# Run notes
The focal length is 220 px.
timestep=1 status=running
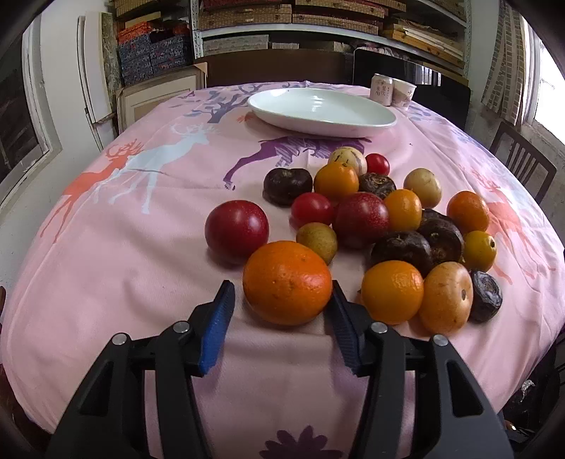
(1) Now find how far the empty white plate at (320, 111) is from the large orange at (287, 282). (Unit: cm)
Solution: roughly 37.0 cm
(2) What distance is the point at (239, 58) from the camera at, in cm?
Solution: roughly 94.2 cm
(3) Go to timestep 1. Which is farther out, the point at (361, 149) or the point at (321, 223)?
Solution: the point at (361, 149)
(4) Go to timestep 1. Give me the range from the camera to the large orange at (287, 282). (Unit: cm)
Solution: roughly 9.3 cm
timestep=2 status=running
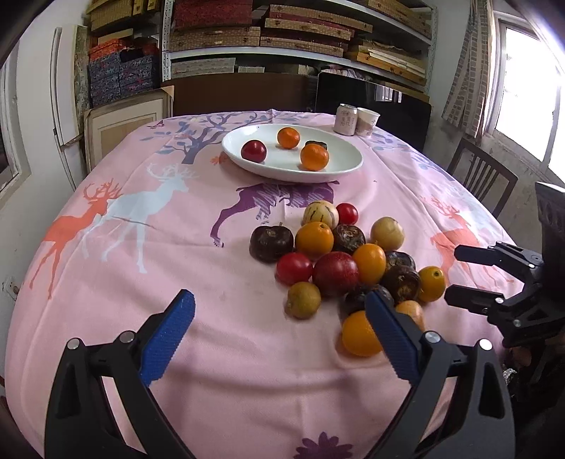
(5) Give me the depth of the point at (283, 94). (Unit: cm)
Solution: roughly 112.6 cm
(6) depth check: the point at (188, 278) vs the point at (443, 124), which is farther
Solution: the point at (443, 124)
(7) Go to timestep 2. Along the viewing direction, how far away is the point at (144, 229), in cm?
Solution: roughly 21.9 cm
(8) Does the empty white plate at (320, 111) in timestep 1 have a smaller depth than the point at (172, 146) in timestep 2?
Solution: yep
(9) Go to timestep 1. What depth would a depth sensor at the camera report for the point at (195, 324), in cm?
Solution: roughly 7.9 cm
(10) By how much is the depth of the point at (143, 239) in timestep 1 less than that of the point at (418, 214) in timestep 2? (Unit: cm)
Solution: 14.8 cm
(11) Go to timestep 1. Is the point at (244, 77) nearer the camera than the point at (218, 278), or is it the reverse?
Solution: the point at (218, 278)
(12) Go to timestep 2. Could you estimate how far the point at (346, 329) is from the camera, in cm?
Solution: roughly 14.0 cm
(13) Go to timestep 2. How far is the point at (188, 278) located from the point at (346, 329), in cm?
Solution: roughly 14.0 cm
